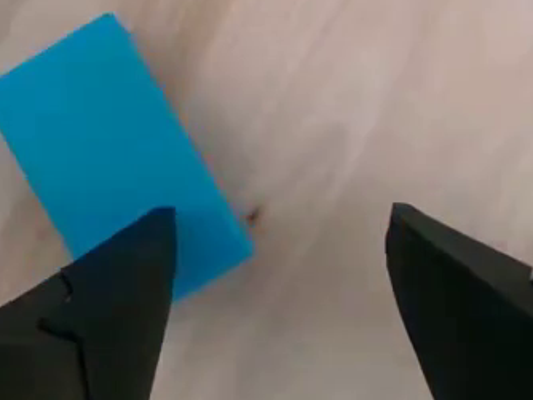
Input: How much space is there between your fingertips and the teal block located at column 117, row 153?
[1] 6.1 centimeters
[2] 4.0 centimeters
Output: [2]
